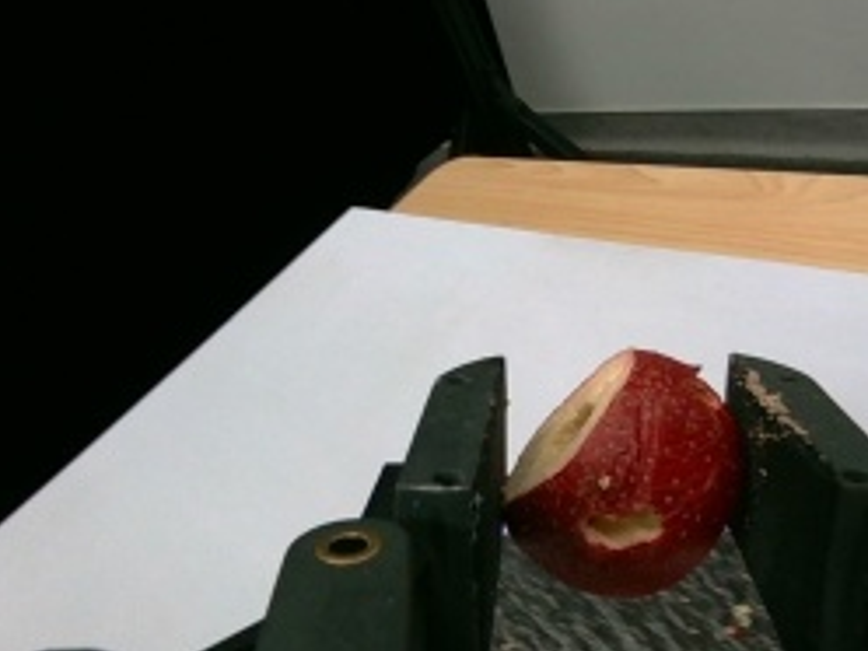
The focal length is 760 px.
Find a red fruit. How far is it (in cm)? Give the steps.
Pixel: (628, 474)
Edges: (544, 568), (717, 395)
Size in the image = √((717 - 544)² + (568 - 395)²) = 245 px
Real size ≈ 2.9 cm
Depth = focal length · real size / size in the image = 760 · 2.9 / 245 = 9.0 cm
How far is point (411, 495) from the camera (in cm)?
7.2
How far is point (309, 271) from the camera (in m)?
0.525
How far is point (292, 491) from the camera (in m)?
0.366
